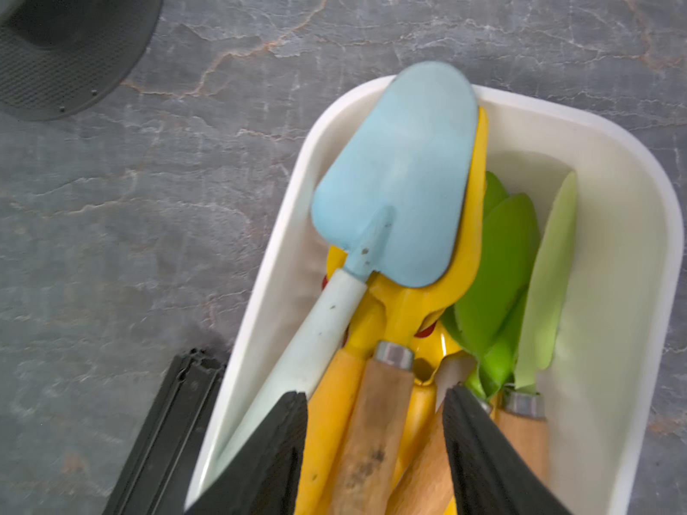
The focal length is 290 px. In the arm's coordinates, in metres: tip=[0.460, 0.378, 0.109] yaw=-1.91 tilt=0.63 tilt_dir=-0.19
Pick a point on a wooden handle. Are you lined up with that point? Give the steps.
Wooden handle: pixel (370, 428)
Where the gripper would land, going straight down: (382, 390)
Gap right in the image ~ -0.005 m
Gap up in the image ~ -0.012 m
Image right, in the arm's axes = (cos(yaw), sin(yaw)) = (cos(-1.91), sin(-1.91)) = (-0.333, -0.943)
Image up, in the arm's axes = (-sin(yaw), cos(yaw)) = (0.943, -0.333)
Move = gap right * image right + gap up * image up = -0.005 * (-0.333, -0.943) + (-0.012) * (0.943, -0.333) = (-0.010, 0.009) m
Goal = tip + move = (0.460, 0.378) + (-0.010, 0.009) = (0.450, 0.387) m
Length of the move = sqrt((-0.010)**2 + 0.009**2) = 0.013 m
Lined up (within 0.02 m)? 0.013 < 0.02, so yes
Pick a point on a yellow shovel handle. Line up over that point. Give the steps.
Yellow shovel handle: pixel (331, 424)
Where the gripper would land, going straight down: (382, 390)
Gap right in the image ~ -0.023 m
Gap up in the image ~ -0.014 m
Image right, in the arm's axes = (cos(yaw), sin(yaw)) = (cos(-1.91), sin(-1.91)) = (-0.333, -0.943)
Image up, in the arm's axes = (-sin(yaw), cos(yaw)) = (0.943, -0.333)
Move = gap right * image right + gap up * image up = -0.023 * (-0.333, -0.943) + (-0.014) * (0.943, -0.333) = (-0.006, 0.026) m
Goal = tip + move = (0.460, 0.378) + (-0.006, 0.026) = (0.454, 0.404) m
Length of the move = sqrt((-0.006)**2 + 0.026**2) = 0.027 m
Lined up before the move (within 0.02 m)? 0.027 >= 0.02, so no
